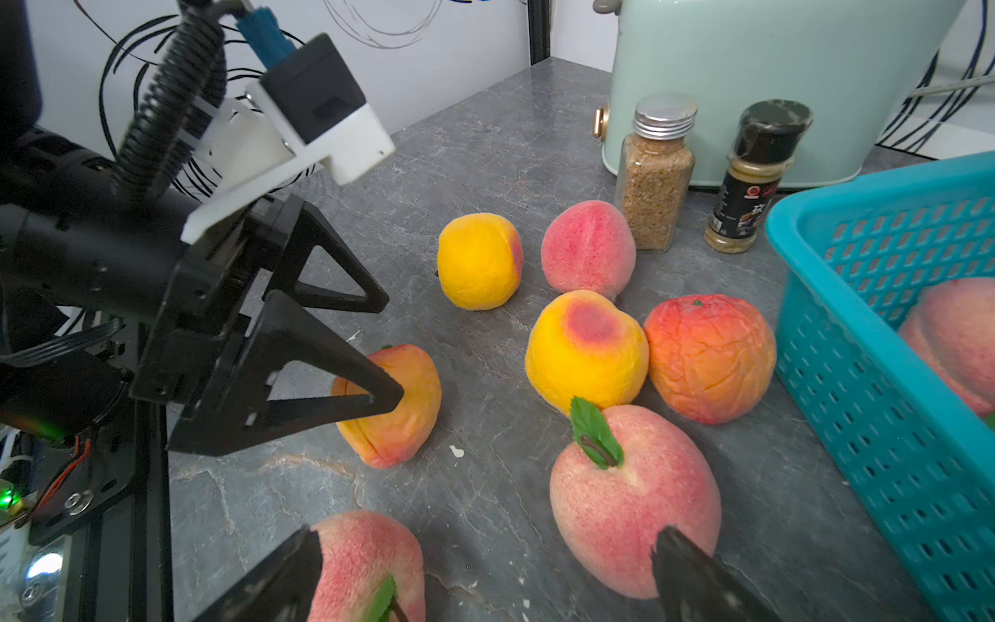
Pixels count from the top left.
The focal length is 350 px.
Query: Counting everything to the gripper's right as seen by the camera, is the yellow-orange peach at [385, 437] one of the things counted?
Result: no
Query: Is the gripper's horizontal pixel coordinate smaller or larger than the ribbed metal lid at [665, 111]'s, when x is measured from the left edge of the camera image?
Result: smaller
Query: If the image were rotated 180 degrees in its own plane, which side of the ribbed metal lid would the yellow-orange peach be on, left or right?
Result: right
